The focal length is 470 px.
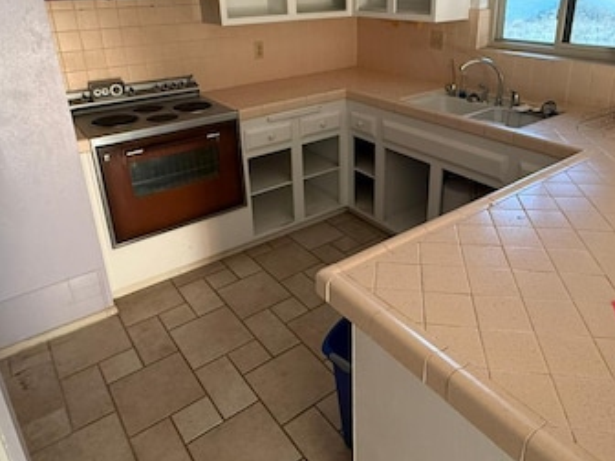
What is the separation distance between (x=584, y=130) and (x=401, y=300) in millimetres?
1464

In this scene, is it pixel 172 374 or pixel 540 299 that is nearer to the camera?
pixel 540 299

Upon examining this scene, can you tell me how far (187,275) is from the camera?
2.78m

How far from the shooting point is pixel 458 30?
2.63 meters

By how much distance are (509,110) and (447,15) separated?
66 centimetres

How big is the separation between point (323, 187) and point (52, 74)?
1.87 metres

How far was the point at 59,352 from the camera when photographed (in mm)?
2339

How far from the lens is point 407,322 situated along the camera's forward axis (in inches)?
38.5

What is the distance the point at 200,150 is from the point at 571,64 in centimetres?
196

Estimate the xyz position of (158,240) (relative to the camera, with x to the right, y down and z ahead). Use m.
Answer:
(-0.78, 0.03, 2.59)

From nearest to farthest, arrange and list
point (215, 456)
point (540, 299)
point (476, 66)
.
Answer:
point (540, 299), point (215, 456), point (476, 66)

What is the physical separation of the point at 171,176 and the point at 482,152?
1568mm

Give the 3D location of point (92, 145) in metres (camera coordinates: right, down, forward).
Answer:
(-0.97, -0.41, 2.16)

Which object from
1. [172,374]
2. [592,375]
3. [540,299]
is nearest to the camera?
[592,375]

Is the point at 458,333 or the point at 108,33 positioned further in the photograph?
the point at 108,33

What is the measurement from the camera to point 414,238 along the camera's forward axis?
4.03ft

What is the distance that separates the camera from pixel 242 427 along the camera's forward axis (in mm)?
1914

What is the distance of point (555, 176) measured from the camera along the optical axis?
153 cm

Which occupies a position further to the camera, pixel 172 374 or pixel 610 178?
pixel 172 374

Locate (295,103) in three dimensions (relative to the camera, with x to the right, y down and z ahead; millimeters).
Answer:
(-61, -762, 2664)

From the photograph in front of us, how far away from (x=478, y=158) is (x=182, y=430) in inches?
66.8

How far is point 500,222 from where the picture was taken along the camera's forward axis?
128 cm

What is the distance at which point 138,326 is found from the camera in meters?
2.44
